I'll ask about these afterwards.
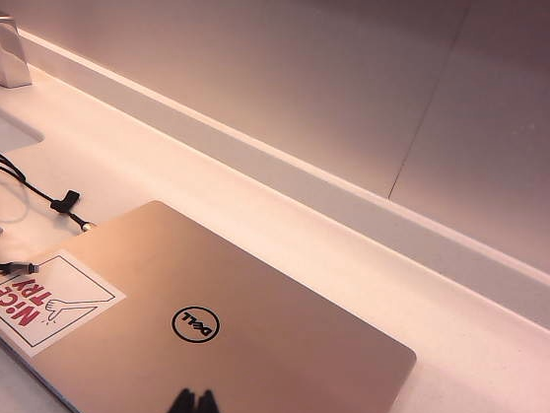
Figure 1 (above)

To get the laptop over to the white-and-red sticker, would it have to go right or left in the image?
Left.
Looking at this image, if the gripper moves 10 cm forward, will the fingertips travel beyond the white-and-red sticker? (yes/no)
No.
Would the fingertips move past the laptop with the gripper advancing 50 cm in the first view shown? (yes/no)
Yes.
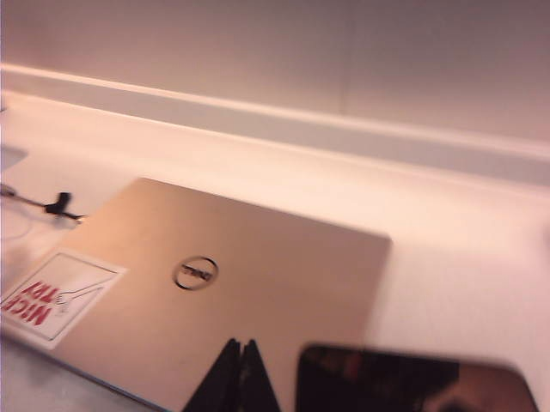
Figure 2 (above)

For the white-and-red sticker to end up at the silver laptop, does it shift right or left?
Right.
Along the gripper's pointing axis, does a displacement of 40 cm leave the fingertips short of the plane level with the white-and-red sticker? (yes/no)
No.
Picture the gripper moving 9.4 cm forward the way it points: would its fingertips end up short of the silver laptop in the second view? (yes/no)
Yes.
